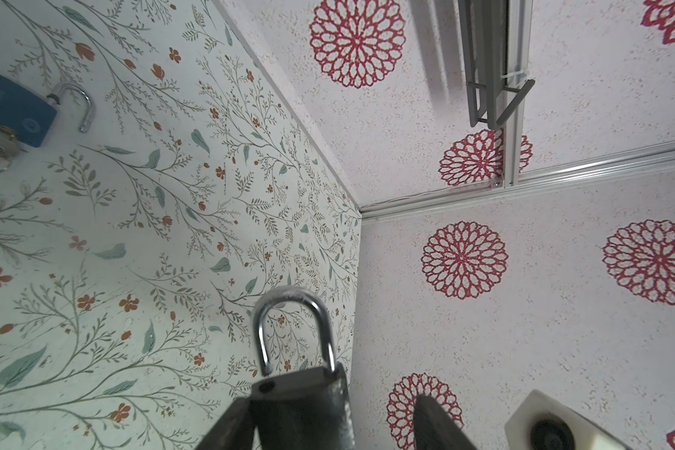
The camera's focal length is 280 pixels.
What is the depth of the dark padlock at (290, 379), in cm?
9.2
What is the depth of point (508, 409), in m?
0.576
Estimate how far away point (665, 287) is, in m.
0.526
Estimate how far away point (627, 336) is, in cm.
52.8
